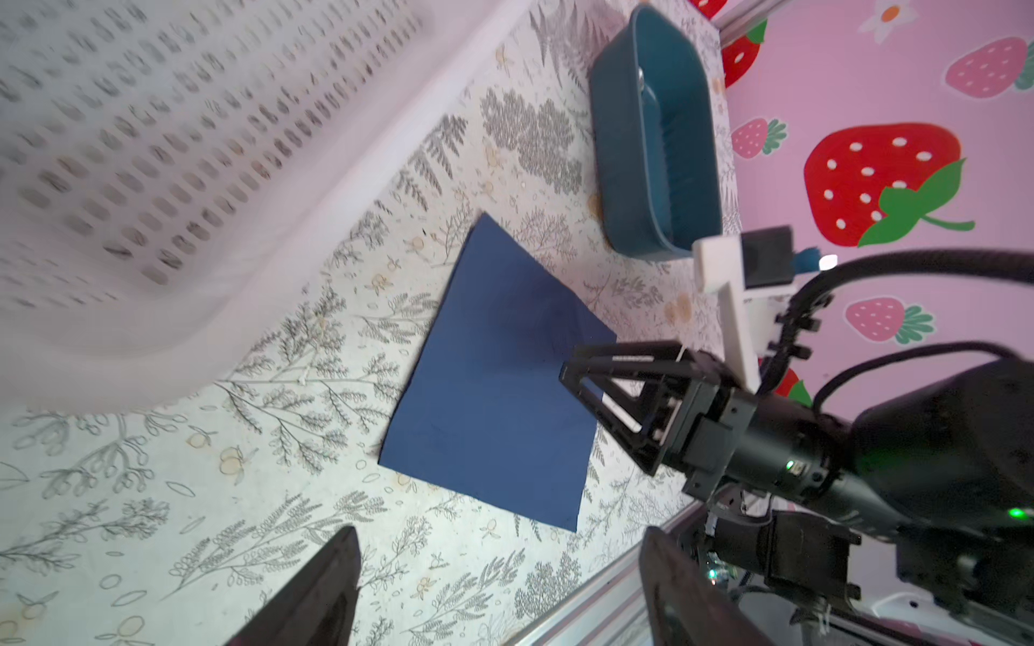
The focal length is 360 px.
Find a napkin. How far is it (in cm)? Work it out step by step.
Pixel: (491, 380)
Edges: (474, 498), (553, 276)
Size in the image = sqrt((553 - 474)^2 + (498 - 276)^2) = 236 px
Actual size: about 19.8 cm
Depth = focal length * actual size / size in the image = 360 * 19.8 / 236 = 30.2 cm
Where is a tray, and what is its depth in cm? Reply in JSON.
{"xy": [615, 167], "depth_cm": 38.7}
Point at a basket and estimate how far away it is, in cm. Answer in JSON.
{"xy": [167, 167], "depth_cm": 18.5}
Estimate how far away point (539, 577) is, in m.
0.318
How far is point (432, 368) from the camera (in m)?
0.269
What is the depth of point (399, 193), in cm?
26.6
